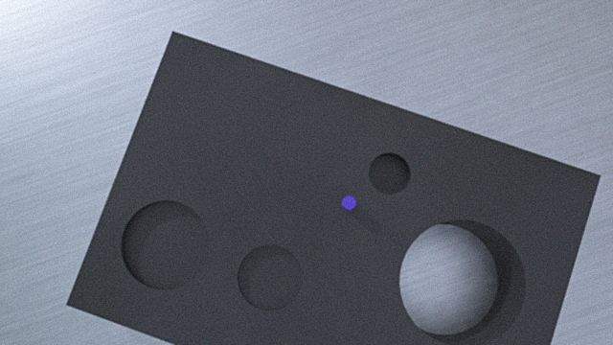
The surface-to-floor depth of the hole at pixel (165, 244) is 0.005 m.
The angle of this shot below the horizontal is 83°.
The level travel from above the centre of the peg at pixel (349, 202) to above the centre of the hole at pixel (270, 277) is 0.041 m.
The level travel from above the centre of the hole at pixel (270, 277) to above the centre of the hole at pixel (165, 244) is 0.042 m.
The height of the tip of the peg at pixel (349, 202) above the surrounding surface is 0.007 m.
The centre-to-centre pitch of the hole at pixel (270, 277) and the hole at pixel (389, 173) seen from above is 0.060 m.
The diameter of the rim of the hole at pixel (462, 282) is 0.047 m.
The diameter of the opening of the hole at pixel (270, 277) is 0.025 m.
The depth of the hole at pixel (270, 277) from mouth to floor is 0.003 m.
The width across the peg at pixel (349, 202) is 0.005 m.
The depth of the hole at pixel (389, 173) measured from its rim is 0.008 m.
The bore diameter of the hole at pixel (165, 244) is 0.034 m.
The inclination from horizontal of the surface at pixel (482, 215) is 0°.
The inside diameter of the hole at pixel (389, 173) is 0.016 m.
